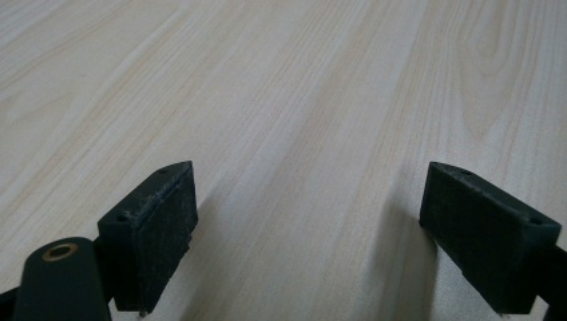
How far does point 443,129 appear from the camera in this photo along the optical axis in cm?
12.3

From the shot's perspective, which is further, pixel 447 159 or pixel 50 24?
pixel 50 24

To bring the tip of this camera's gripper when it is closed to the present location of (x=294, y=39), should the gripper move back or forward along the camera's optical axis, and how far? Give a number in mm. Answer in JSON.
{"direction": "forward", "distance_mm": 35}

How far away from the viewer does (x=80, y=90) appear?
0.13 m

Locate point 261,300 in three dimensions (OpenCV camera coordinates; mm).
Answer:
(-7, 44, 92)

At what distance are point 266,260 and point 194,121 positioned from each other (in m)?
0.07

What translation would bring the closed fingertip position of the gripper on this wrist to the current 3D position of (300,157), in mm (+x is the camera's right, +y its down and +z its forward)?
(-3, -9, 2)

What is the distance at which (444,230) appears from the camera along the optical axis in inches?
3.22

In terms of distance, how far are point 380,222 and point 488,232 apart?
0.04 metres

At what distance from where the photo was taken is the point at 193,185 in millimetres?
87

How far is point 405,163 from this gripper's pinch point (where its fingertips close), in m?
0.04

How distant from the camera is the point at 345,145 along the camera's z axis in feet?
0.39

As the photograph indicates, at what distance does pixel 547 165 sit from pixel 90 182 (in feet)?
0.59

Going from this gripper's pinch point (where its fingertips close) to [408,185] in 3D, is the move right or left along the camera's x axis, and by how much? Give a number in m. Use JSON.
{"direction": "right", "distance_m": 0.038}

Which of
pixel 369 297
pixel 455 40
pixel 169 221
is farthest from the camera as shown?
pixel 455 40

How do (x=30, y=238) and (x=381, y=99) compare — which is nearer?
(x=30, y=238)

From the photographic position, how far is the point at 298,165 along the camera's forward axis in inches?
4.49

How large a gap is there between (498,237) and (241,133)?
0.09 metres

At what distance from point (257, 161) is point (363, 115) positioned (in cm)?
5.0

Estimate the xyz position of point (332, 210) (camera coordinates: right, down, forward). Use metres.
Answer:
(0.018, 0.018, 0.106)

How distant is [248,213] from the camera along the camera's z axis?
105 millimetres

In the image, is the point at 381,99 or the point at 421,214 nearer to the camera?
the point at 421,214

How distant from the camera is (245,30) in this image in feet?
0.50

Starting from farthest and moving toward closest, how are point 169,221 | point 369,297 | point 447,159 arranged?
point 447,159
point 369,297
point 169,221

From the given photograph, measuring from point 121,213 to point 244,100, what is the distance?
0.08 meters

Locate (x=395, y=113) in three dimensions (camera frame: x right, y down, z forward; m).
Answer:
(0.049, -0.021, 0.127)

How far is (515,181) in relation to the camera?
0.366 feet
